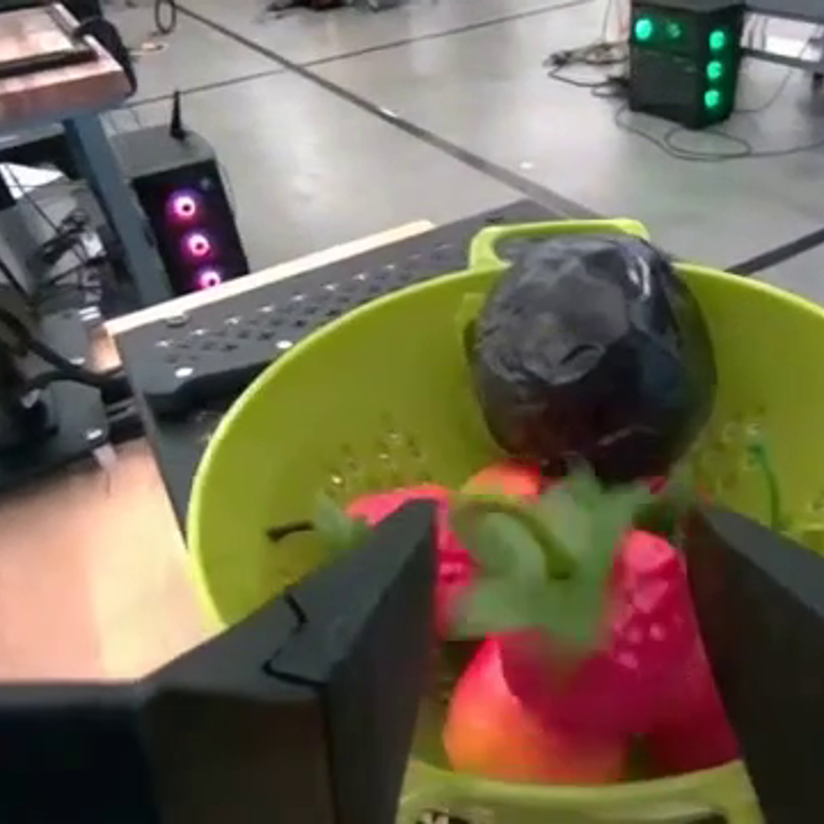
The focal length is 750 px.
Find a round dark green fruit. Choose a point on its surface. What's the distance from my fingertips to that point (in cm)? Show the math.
Where the fingertips would meet: pixel (572, 536), depth ≈ 10.9 cm
Round dark green fruit: pixel (589, 346), depth ≈ 16.2 cm
Ahead = object depth − fingertip depth = 16.2 − 10.9 = 5.3 cm
Right of the fingertips ≈ 0.9 cm
Down from the fingertips ≈ -3.2 cm
Total distance = √(ahead² + right² + down²) = √(5.3² + 0.9² + (-3.2)²) = 6.3 cm
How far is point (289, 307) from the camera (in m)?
0.344
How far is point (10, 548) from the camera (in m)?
0.454
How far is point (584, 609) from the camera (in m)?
0.118
